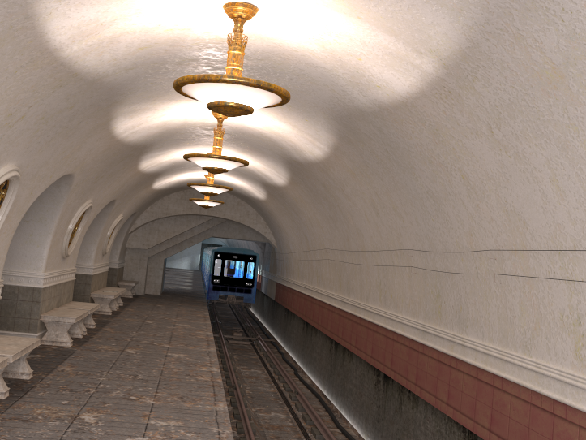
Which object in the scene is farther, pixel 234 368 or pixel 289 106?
pixel 234 368

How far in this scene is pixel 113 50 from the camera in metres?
6.87

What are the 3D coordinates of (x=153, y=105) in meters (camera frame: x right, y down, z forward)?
(-1.93, -1.59, 9.86)

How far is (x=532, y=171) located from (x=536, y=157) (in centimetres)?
19

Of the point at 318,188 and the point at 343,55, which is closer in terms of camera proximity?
the point at 343,55

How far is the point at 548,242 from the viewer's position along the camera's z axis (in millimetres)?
5930

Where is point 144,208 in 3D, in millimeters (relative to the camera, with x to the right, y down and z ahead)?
(-4993, -396, 24030)

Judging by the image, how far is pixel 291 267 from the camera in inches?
880

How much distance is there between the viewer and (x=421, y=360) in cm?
939

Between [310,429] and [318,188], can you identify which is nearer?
[310,429]

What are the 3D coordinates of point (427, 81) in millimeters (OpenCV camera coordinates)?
(1153, -1186, 6185)

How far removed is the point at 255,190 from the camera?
20.4 metres

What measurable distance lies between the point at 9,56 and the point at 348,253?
29.3ft

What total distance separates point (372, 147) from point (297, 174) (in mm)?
5186

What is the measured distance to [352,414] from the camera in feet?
43.5

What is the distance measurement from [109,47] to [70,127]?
7.53ft

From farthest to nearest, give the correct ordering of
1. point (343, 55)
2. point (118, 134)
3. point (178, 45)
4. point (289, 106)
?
point (118, 134)
point (289, 106)
point (178, 45)
point (343, 55)

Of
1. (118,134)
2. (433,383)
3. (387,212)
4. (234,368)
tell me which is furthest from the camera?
(234,368)

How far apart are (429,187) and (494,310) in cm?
157

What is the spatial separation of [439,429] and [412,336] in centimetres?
139

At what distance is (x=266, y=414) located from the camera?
45.8 ft

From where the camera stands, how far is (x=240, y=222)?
83.0 feet

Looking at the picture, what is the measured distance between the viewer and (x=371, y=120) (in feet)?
26.6
